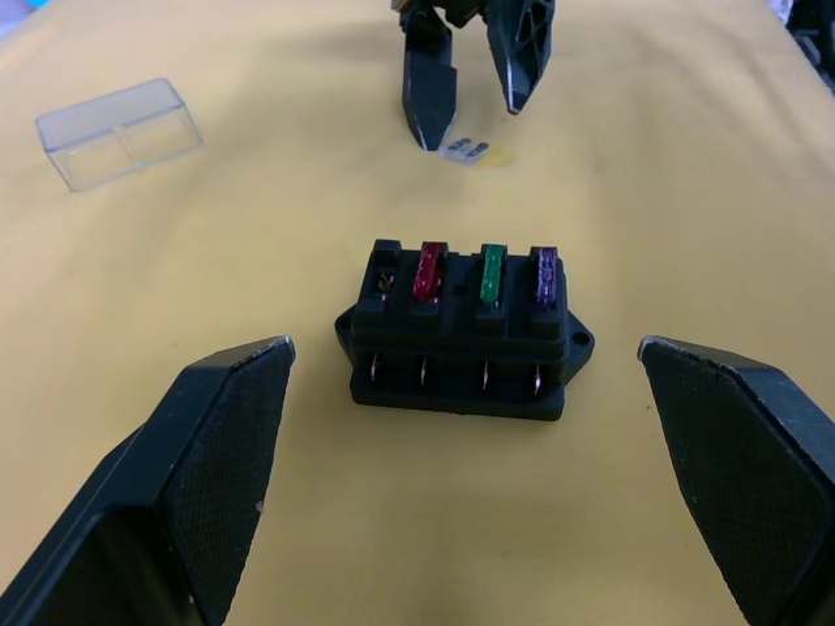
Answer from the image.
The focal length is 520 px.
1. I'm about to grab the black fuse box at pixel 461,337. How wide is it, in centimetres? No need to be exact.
5 centimetres
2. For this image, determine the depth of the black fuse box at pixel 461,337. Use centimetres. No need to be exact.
14 centimetres
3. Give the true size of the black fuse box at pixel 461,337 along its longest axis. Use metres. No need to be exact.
0.08 metres
